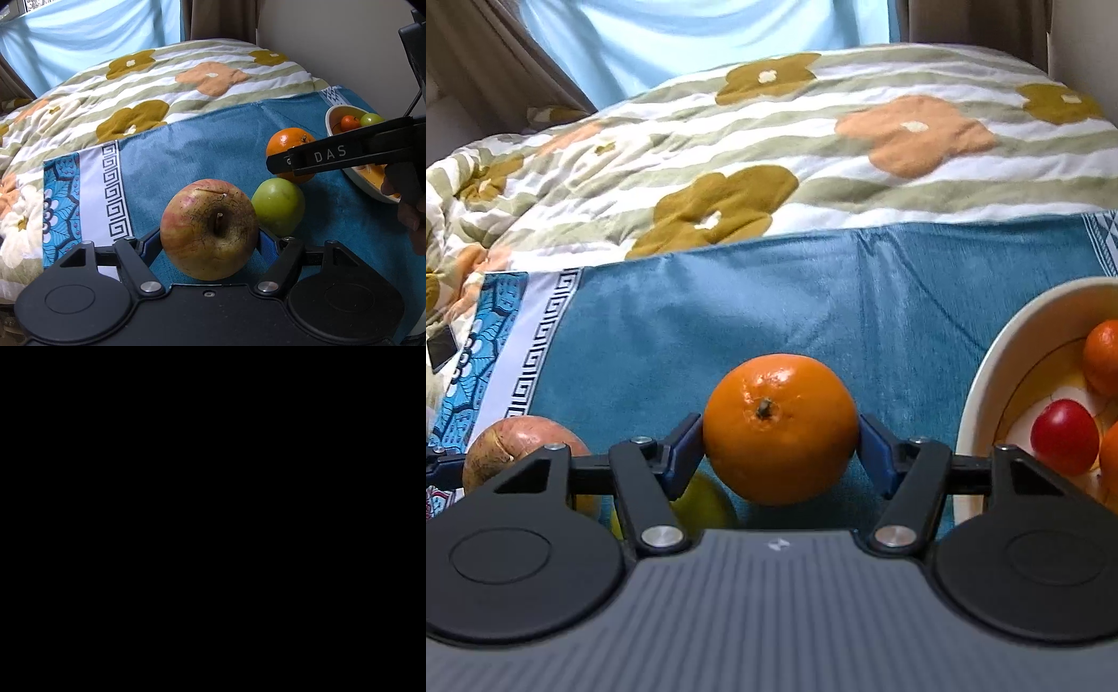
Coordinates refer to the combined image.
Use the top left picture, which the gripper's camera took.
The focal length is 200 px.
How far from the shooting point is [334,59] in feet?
2.366

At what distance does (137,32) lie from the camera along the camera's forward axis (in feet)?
3.325

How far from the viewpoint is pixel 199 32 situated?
1075 mm

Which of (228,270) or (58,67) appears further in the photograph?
(58,67)

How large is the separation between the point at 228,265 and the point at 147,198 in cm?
13.3

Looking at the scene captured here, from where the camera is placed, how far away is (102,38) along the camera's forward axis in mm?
922

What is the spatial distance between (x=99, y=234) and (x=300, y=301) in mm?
205

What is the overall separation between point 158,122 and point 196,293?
597 millimetres

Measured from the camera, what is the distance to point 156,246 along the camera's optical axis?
0.121 metres

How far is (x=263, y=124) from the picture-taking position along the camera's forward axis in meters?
0.279

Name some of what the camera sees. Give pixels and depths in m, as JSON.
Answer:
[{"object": "smooth green apple", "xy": [278, 206], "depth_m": 0.161}, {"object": "teal velvety cloth", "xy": [202, 149], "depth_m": 0.254}, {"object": "large red-yellow speckled apple", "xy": [210, 230], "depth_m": 0.115}]

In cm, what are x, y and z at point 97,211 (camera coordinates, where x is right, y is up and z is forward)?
(-13.0, -3.1, 20.5)

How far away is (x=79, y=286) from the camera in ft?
0.172

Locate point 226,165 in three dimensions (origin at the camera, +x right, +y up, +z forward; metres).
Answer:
(0.020, 0.024, 0.240)

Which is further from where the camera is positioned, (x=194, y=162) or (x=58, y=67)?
(x=58, y=67)

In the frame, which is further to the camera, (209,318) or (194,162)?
(194,162)

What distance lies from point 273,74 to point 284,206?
31.33 inches

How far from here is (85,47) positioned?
0.902 metres
